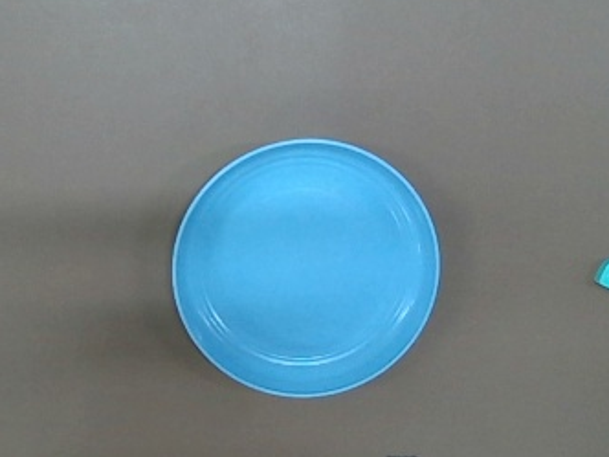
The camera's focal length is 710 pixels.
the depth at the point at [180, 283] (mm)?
519
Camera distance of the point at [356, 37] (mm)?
523
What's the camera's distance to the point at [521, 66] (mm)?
545
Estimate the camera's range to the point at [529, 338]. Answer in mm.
591
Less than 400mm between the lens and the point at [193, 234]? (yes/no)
No
